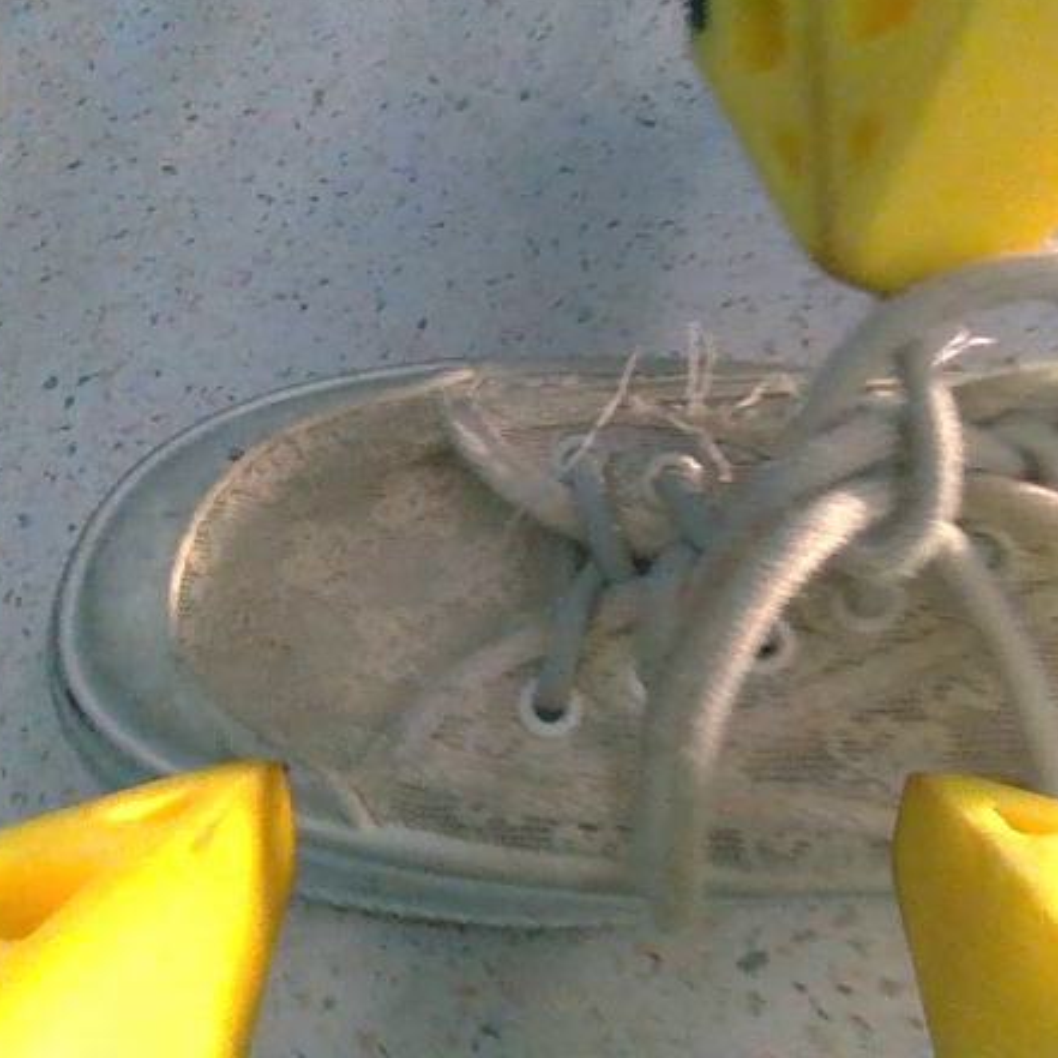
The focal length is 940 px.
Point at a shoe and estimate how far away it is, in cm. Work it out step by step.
Location: (591, 639)
Opposite edges: (687, 362), (725, 900)
Size in pixels = √((725 − 687)² + (900 − 362)²) = 539 px
Physical size ≈ 8.2 cm
Distance = focal length × physical size ÷ size in pixels = 940 × 8.2 ÷ 539 = 14.3 cm
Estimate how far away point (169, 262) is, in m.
0.246
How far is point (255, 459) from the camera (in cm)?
15.2
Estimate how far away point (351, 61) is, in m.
0.272
